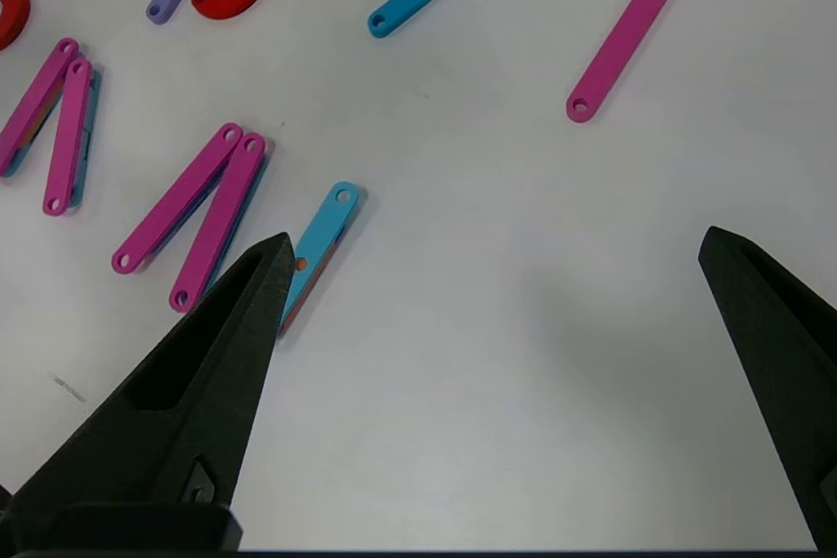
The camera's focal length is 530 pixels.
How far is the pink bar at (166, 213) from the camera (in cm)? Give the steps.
Real size ≈ 12.8 cm
Edge pixels: (117, 272), (239, 128)
Size in pixels = √((239 - 117)² + (272 - 128)²) = 189 px
Distance from the camera = focal length · real size / size in pixels = 530 · 12.8 / 189 = 35.9 cm
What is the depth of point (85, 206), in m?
0.392
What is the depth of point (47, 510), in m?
0.064
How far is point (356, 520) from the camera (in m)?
0.296
